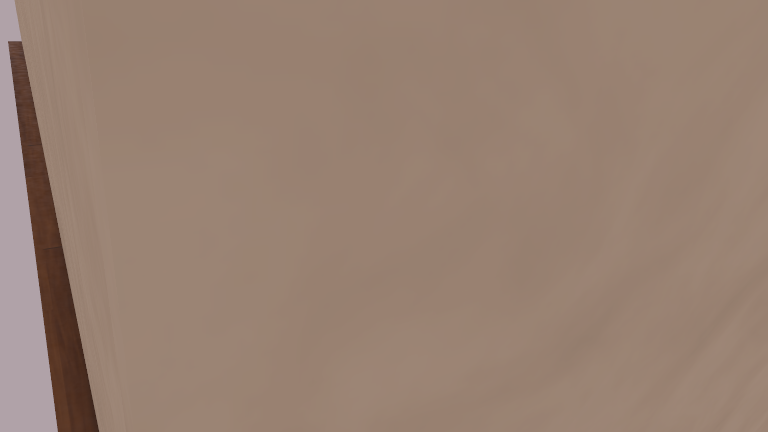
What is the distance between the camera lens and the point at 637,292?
0.83 m

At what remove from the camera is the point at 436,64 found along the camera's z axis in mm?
440

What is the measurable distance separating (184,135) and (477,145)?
258 millimetres

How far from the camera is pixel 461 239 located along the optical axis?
560 millimetres

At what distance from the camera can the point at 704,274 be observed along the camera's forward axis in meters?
0.94

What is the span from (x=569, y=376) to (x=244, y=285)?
594mm

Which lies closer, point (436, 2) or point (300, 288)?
point (436, 2)

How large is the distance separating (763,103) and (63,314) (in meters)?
2.57

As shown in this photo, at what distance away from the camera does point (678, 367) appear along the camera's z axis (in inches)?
43.12

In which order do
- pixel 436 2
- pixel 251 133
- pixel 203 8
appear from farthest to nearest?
pixel 436 2 > pixel 251 133 > pixel 203 8

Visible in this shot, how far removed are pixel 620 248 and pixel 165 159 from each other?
23.45 inches

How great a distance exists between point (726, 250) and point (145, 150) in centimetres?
93.2

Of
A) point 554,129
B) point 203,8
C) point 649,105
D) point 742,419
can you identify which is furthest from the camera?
point 742,419

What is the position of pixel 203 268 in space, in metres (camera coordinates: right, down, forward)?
(-0.135, 0.039, 0.419)

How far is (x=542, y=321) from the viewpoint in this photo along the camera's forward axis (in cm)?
72.6

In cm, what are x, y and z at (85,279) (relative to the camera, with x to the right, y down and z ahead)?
(-45.7, 9.7, 85.9)

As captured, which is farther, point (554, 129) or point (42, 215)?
point (42, 215)

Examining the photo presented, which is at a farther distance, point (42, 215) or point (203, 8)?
point (42, 215)

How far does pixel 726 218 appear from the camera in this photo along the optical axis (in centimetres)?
87.3

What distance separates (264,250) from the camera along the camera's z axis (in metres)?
0.44

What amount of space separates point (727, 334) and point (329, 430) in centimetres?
94.8

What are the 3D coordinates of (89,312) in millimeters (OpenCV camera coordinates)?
(-489, 160, 932)

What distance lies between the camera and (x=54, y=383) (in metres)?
2.08
